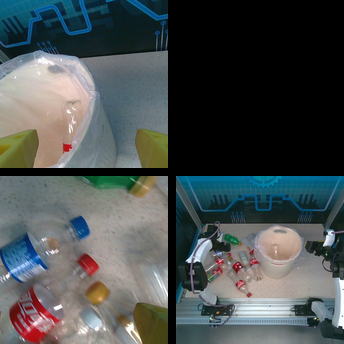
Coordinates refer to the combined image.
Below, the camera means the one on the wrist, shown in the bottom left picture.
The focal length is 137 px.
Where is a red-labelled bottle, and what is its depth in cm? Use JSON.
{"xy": [34, 316], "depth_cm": 16.3}
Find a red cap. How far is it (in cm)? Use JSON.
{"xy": [88, 264], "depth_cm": 18.0}
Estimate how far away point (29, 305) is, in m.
0.17
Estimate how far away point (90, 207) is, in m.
0.21
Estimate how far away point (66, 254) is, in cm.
21.8
